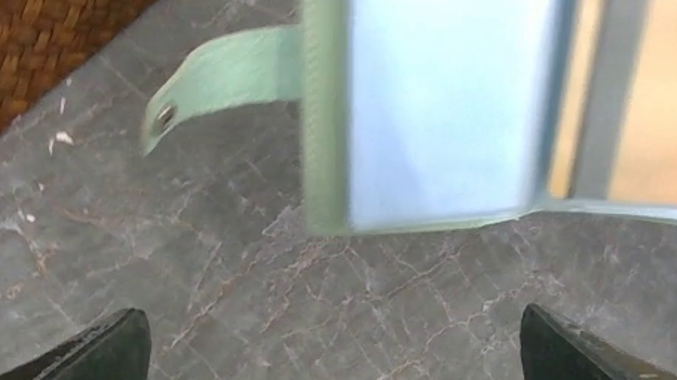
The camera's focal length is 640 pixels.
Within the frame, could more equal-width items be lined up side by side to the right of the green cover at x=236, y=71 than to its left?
yes
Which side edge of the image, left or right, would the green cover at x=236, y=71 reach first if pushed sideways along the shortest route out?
left
